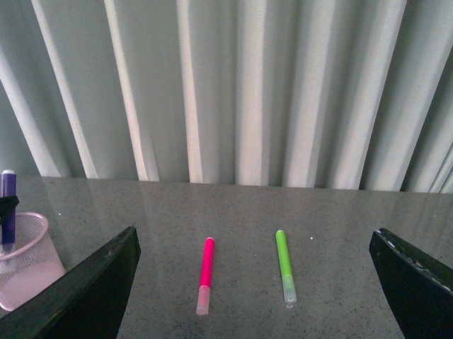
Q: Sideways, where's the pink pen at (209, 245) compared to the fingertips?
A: 3.6 centimetres left
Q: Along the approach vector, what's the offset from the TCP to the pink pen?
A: ~25.8 centimetres
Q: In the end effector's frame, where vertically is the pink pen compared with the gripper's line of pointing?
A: 25.8 centimetres down
